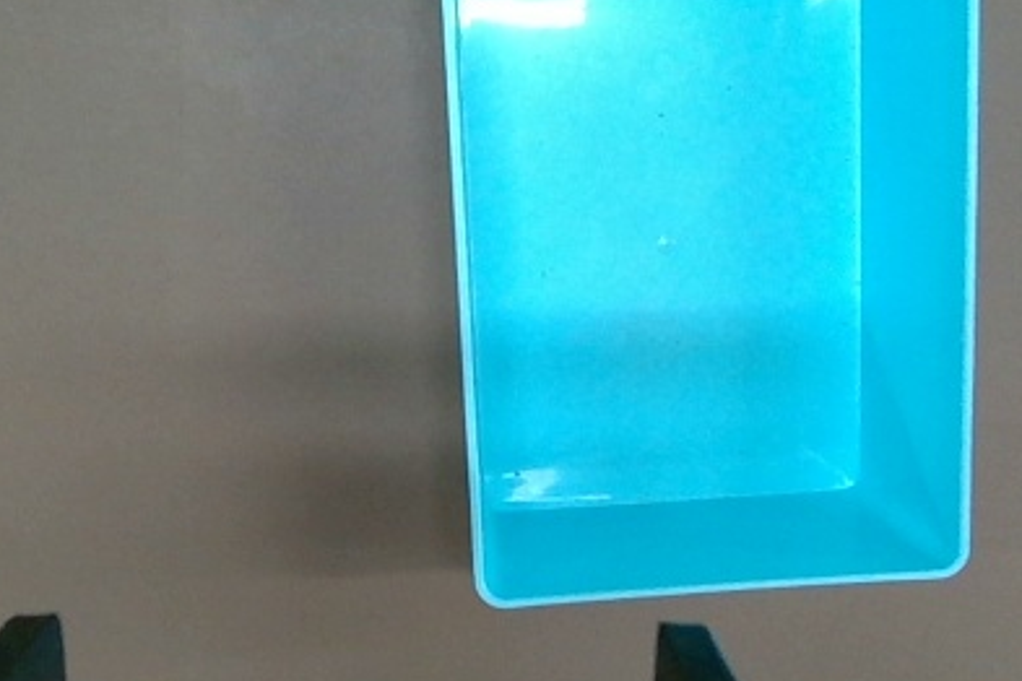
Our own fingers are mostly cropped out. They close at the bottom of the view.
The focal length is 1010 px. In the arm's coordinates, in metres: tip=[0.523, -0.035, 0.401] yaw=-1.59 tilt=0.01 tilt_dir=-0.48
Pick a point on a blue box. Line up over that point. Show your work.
Blue box: at (919, 227)
Spot straight below the gripper: (404, 313)
Offset right in the picture ≈ 0.266 m
Offset up in the picture ≈ 0.048 m
Picture right, in the arm's axes = (cos(yaw), sin(yaw)) = (cos(-1.59), sin(-1.59)) = (-0.019, -1.000)
Picture up, in the arm's axes = (-sin(yaw), cos(yaw)) = (1.000, -0.019)
Move = offset right · picture right + offset up · picture up = 0.266 · (-0.019, -1.000) + 0.048 · (1.000, -0.019) = (0.043, -0.267) m
New position = tip + move = (0.523, -0.035) + (0.043, -0.267) = (0.566, -0.302) m
Length of the move = √(0.043² + (-0.267)²) = 0.270 m
Lined up already (within 0.02 m)? 0.270 ≥ 0.02, so no
